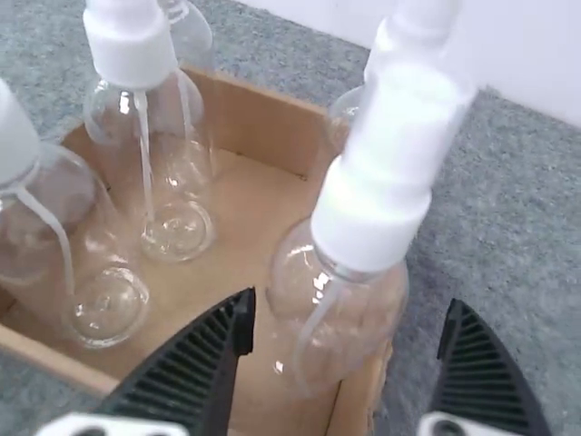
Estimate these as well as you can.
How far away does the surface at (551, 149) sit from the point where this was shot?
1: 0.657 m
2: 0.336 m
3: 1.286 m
2

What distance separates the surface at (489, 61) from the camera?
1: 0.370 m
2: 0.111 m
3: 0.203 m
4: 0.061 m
1

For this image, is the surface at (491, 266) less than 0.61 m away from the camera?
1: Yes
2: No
1

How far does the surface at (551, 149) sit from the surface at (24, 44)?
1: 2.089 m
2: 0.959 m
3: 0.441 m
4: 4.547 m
3

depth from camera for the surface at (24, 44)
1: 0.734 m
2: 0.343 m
2

